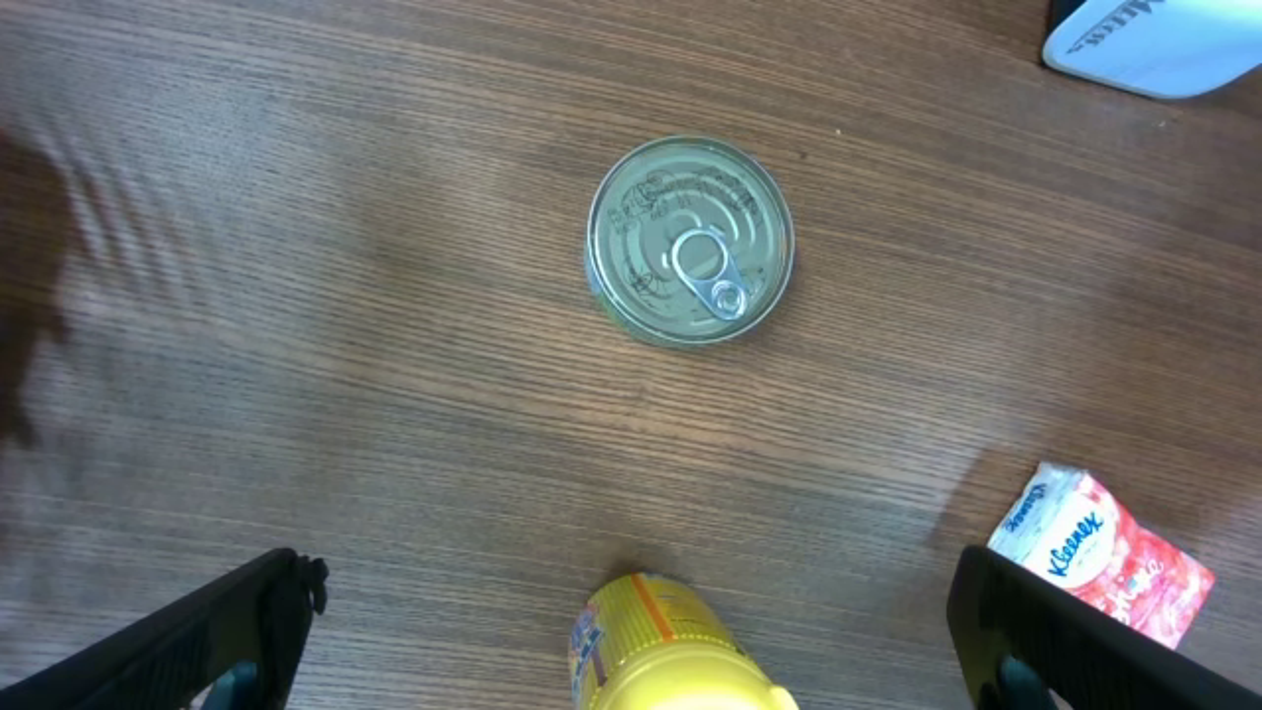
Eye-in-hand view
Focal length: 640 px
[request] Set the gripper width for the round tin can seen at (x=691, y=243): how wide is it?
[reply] 75 mm
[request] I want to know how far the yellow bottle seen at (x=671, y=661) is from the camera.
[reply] 169 mm
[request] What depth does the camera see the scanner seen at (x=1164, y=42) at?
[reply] 263 mm
